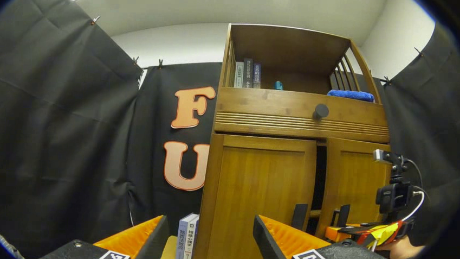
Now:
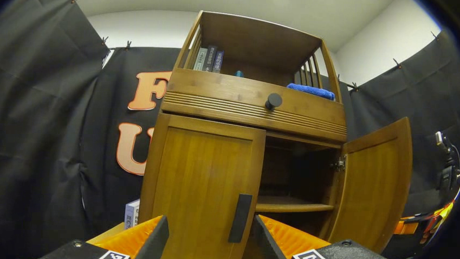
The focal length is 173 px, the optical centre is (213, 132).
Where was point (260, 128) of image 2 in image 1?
[311, 140]
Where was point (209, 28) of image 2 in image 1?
[240, 41]
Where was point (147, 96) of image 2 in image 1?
[188, 114]
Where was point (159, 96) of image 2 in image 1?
[200, 112]
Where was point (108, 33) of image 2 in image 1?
[137, 53]
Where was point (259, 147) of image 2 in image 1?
[311, 157]
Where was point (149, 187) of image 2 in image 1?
[208, 203]
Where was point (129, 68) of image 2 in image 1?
[166, 86]
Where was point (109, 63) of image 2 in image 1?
[144, 83]
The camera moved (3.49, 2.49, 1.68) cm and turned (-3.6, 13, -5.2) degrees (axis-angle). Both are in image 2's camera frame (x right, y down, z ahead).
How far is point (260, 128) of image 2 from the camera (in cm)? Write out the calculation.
Same point in image 1: (311, 140)
Lens distortion: too large to triangulate
Depth by eye ≈ 44.5 cm
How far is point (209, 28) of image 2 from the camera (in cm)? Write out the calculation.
Same point in image 1: (240, 41)
Lens distortion: too large to triangulate
Depth by eye ≈ 71.6 cm
